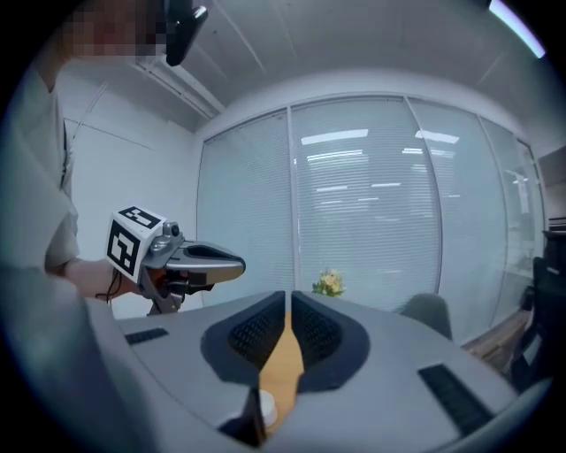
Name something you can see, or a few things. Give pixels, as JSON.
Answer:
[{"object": "white bowl", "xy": [263, 406]}]

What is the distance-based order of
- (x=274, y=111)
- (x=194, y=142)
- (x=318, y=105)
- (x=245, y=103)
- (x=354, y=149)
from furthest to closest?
1. (x=194, y=142)
2. (x=245, y=103)
3. (x=274, y=111)
4. (x=318, y=105)
5. (x=354, y=149)

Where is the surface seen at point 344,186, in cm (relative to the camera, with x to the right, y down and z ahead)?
(40.2, -27.1, 87.2)

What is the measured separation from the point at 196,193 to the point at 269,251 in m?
1.066

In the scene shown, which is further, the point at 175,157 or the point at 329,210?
the point at 175,157

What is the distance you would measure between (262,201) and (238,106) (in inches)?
49.50

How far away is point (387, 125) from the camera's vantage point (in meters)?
0.764

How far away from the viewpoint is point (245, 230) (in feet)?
3.558

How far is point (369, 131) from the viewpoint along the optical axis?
2.673 ft

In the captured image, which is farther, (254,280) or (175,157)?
(175,157)

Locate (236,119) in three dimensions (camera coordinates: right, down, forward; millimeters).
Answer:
(-553, -1155, 1191)

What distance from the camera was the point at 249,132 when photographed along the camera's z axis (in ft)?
3.731

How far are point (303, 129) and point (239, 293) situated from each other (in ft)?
4.995

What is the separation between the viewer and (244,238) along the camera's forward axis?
1.082 meters

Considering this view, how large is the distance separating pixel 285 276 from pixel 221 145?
1.461m

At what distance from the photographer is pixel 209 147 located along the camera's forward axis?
1307 millimetres

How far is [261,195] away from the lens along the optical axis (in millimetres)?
1056

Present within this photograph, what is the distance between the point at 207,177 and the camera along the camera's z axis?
1269 millimetres
